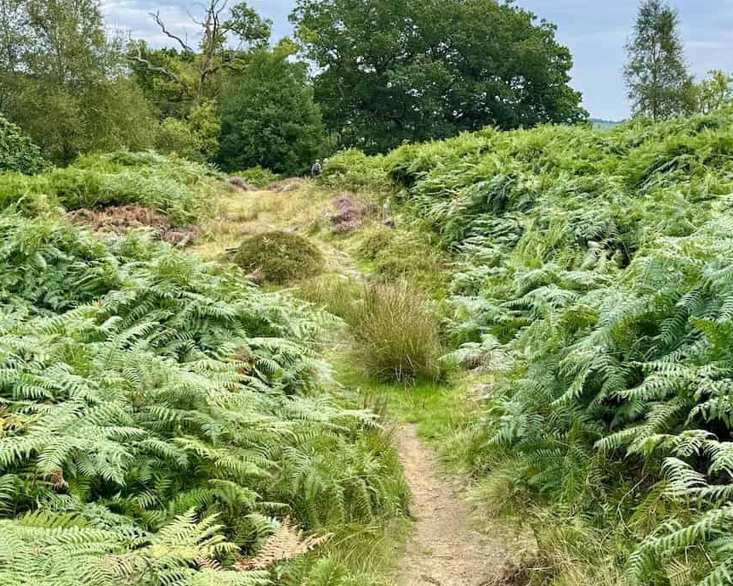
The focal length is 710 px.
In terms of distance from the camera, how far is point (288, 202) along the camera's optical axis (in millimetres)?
17310

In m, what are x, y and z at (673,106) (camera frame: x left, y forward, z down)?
(-18.29, 43.50, -11.21)

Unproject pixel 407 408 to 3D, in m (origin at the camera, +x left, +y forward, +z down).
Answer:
(-0.36, 6.33, 1.01)

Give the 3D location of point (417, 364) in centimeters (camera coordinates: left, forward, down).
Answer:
(-48, 683, 68)

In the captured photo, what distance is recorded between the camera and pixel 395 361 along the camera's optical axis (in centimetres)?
685

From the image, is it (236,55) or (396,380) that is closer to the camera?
(396,380)

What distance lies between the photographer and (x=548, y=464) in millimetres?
4621

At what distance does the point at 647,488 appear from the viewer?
4.10m

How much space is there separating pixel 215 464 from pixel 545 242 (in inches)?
246

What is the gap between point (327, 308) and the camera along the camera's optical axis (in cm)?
816

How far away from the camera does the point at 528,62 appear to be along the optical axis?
39.6 metres

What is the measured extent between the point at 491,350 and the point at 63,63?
74.8 feet

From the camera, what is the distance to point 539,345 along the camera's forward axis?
5.53 metres

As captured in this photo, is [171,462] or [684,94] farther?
[684,94]

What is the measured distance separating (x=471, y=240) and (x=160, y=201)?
7.26m

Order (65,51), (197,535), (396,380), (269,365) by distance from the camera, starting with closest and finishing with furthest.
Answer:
(197,535) < (269,365) < (396,380) < (65,51)

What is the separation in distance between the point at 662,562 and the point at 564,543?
667mm

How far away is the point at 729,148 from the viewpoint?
976cm

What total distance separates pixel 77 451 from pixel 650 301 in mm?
3580

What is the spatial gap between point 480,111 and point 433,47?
451 centimetres

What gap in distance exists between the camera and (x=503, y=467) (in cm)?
495

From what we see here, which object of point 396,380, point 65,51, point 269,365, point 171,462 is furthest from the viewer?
point 65,51

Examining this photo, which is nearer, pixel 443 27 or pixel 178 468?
pixel 178 468
